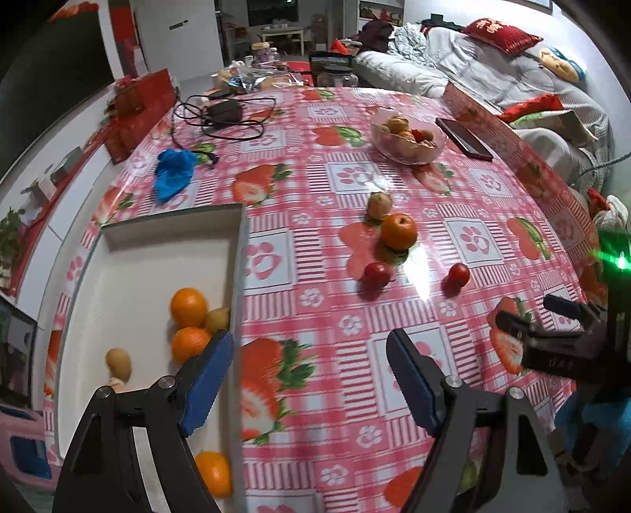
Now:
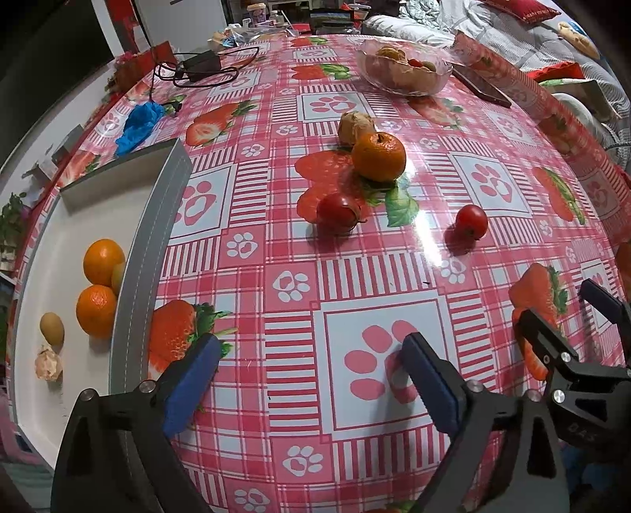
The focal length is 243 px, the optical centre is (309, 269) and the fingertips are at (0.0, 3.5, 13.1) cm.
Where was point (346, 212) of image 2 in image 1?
[383, 275]
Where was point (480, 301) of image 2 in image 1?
[466, 326]
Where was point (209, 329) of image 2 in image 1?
[296, 357]
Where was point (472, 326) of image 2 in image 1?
[462, 342]
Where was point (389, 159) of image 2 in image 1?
[408, 236]
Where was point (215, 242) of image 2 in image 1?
[290, 294]
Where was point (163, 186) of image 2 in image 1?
[240, 248]
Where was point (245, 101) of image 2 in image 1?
[280, 164]
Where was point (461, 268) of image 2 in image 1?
[453, 306]
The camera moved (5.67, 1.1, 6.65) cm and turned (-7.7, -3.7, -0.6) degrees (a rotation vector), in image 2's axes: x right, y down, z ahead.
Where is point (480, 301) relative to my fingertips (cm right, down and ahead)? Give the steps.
Match in image 1: (466, 326)
Lens distortion: too large to triangulate
Depth by eye ≈ 11.8 cm
Right of the camera ≈ 10.2 cm
Down from the camera ≈ 1.9 cm
Offset = (right, down, depth) − fingertips = (10.2, 1.9, 11.8) − (0.0, 3.5, 13.1) = (10.2, -1.6, -1.3) cm
Between the fingers? no
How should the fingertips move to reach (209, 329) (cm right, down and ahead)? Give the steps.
Match in image 1: (296, 357)
Lens distortion: small
With the camera's turn undone = (296, 357) rotated by (7.7, 3.7, 0.6) degrees = (311, 321)
Disparity in x = 311 − 209 = 102 px
Pixels from centre = 311 − 309 = 2 px
Depth = (focal length × move right − pixels from centre × move ahead) / disparity = (243 × 5.67 − 2 × 6.65) / 102 = (1377.81 − 13.3) / 102 = 1364.51 / 102 = 13.4 cm
Right of the camera ≈ -6.0 cm
Down from the camera ≈ 3.6 cm
Offset = (right, down, depth) − fingertips = (-6.0, 3.6, 13.4) − (0.0, 3.5, 13.1) = (-6.0, 0.1, 0.3) cm
Between the fingers? no
